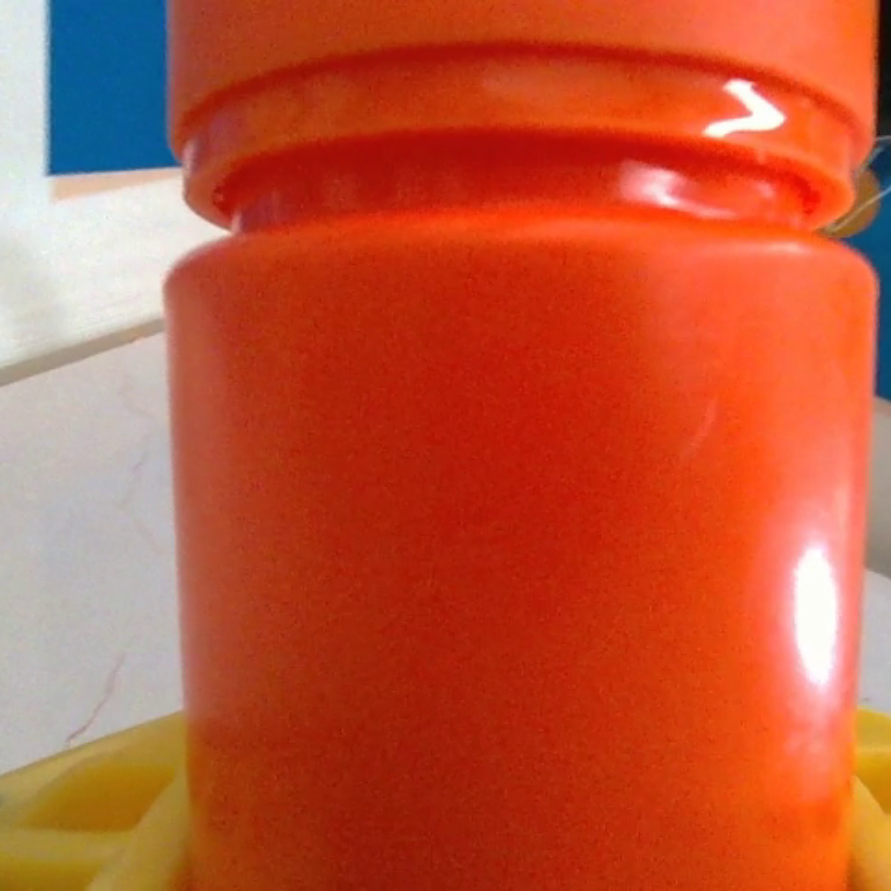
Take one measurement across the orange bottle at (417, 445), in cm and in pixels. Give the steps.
Real size ≈ 5.3 cm
Edges: (173, 445), (867, 445)
Size in pixels = 867 - 173 = 694 px
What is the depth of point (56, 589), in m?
0.35
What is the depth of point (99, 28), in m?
0.45
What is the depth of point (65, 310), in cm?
52.3
